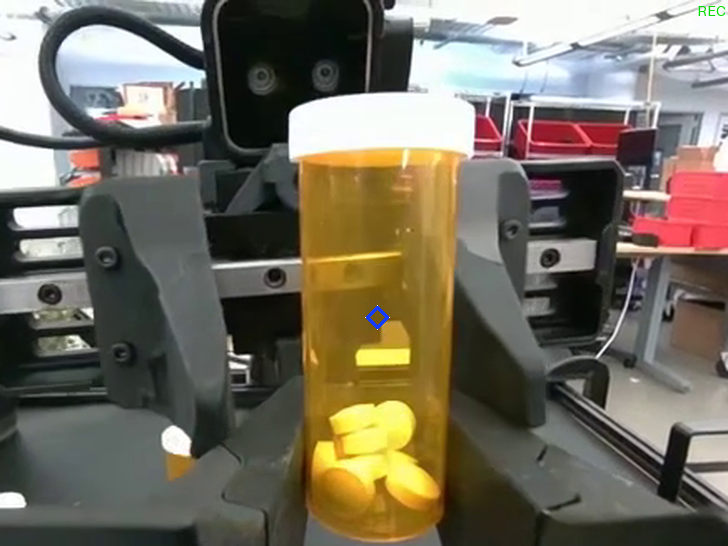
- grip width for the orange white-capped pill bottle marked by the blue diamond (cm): 2.2
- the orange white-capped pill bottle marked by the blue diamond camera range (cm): 7.8
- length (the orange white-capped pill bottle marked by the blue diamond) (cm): 5.8
